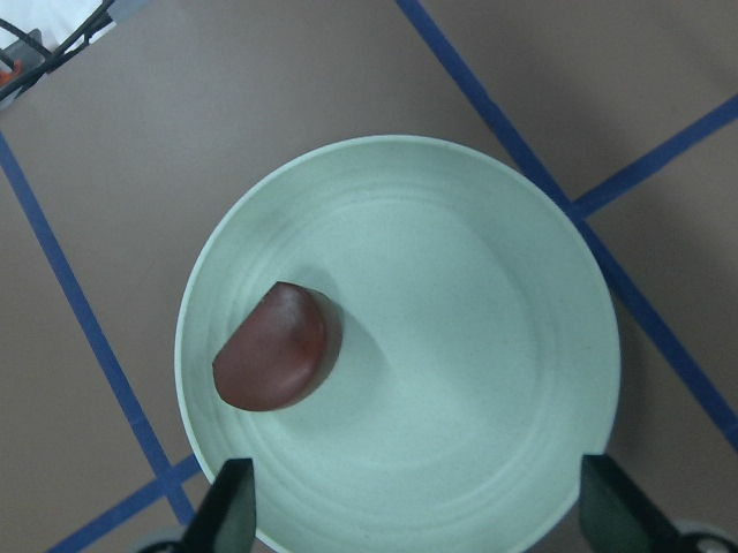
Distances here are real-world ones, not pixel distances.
range pixel (x=567, y=62) to pixel (x=336, y=312): 17.1 centimetres
range pixel (x=468, y=120) to pixel (x=353, y=281): 10.1 centimetres
range pixel (x=55, y=157) to pixel (x=427, y=469): 27.1 centimetres
lens-to-pixel (x=353, y=281) distance: 26.7 centimetres
pixel (x=579, y=165) observed depth: 26.0 centimetres
pixel (x=468, y=120) depth estimate: 27.3 centimetres
pixel (x=427, y=469) depth (from camera): 24.8 centimetres
